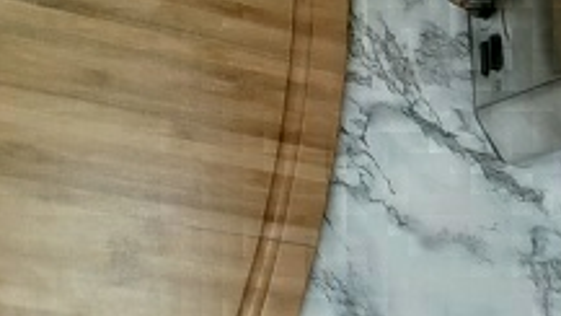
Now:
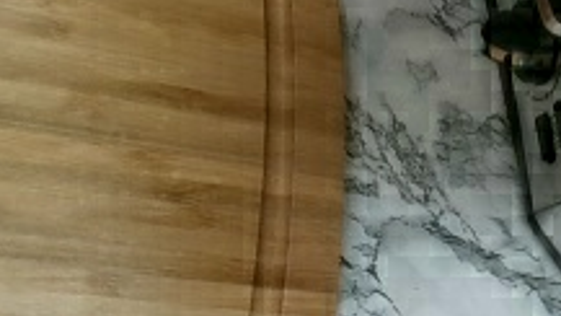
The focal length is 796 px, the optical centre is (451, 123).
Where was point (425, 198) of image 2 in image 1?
[404, 90]
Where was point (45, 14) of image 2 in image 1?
out of view
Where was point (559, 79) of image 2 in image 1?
[494, 18]
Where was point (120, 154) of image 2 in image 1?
[194, 46]
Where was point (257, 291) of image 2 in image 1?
[281, 145]
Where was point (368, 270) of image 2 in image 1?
[359, 137]
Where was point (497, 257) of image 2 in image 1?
[453, 136]
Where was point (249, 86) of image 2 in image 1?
[282, 4]
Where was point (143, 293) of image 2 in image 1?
[207, 140]
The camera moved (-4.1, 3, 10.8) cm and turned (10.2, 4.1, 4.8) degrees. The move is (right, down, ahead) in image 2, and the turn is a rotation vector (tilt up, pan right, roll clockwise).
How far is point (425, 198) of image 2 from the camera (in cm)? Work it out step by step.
Match in image 1: (404, 90)
Lens distortion: small
Corrected for the turn = (404, 90) rotated by (-10.2, -4.1, -4.8) degrees = (349, 239)
Shift in x = 349 - 425 = -76 px
Pixels from centre = 349 - 451 = -102 px
Depth = (focal length × move right - pixels from centre × move ahead) / shift = (796 × (-4.1) - (-102) × 10.8) / (-76) = (-3263.6 - (-1101.6)) / (-76) = -2162 / (-76) = 28.4 cm
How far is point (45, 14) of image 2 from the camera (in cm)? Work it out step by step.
Match in image 1: out of view, so can't triangulate
Depth ≈ 24.6 cm
